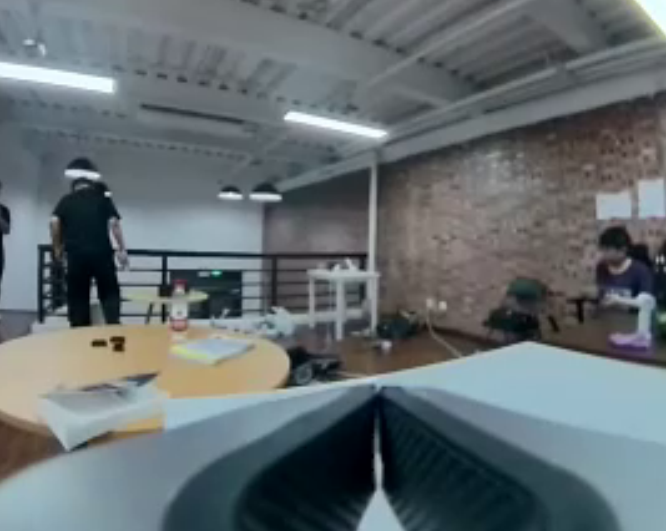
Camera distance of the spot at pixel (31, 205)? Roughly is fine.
Around 4.4 m
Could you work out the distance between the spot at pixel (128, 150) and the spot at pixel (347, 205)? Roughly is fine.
Around 3.1 m
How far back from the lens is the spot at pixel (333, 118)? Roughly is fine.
Around 3.4 m
